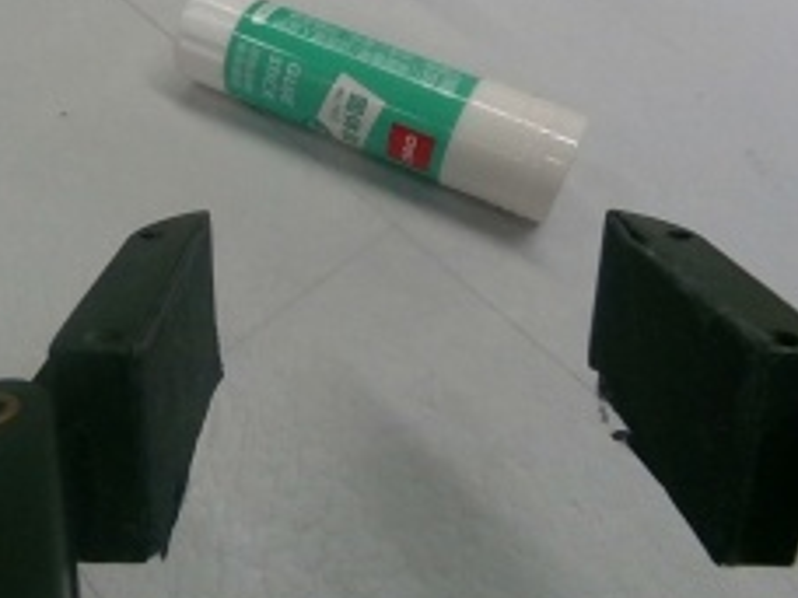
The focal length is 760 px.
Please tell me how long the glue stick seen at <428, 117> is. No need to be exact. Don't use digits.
nine centimetres
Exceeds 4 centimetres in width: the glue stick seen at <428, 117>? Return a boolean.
false
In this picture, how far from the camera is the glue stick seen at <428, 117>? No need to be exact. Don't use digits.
sixteen centimetres
